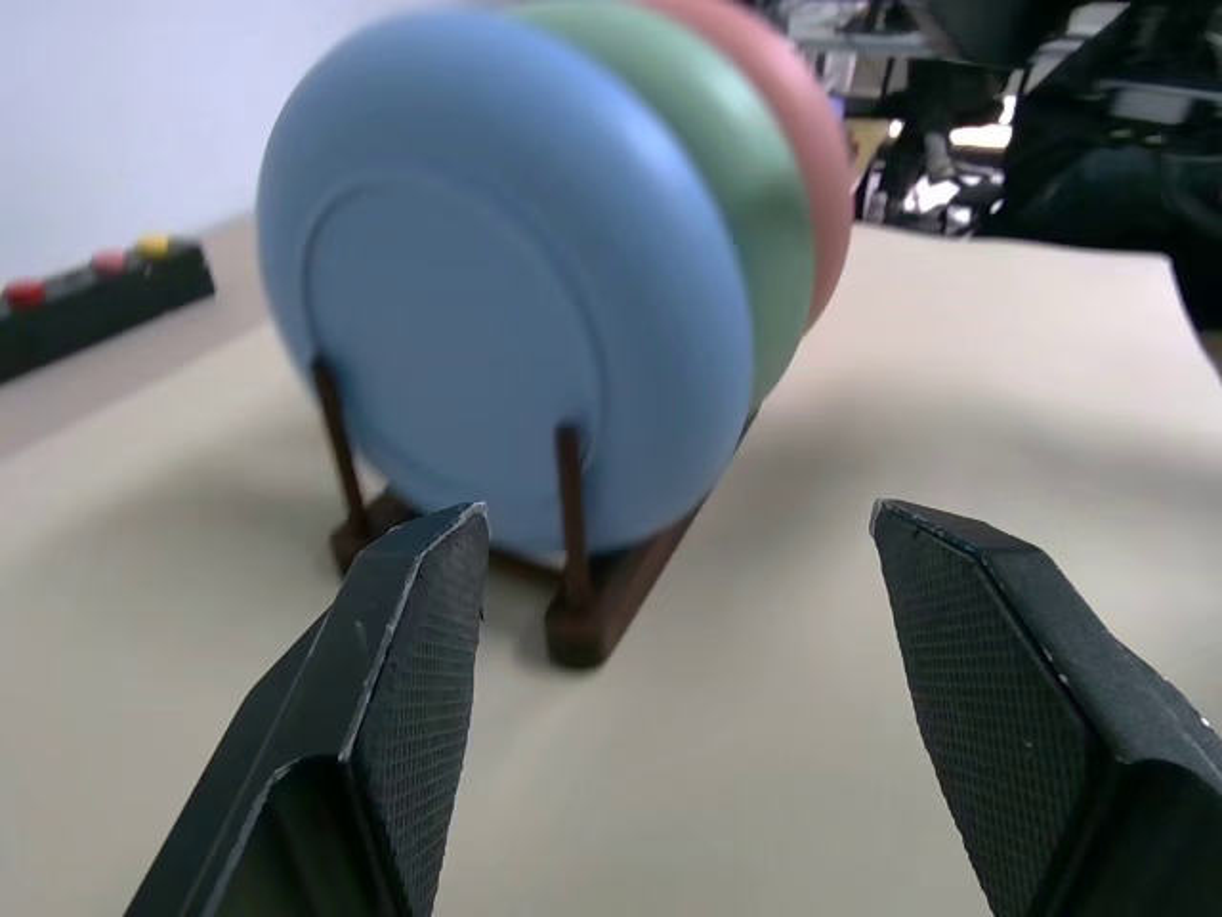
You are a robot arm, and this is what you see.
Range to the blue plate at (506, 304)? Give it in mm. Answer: 211 mm
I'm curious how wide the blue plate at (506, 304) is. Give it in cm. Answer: 16.9 cm
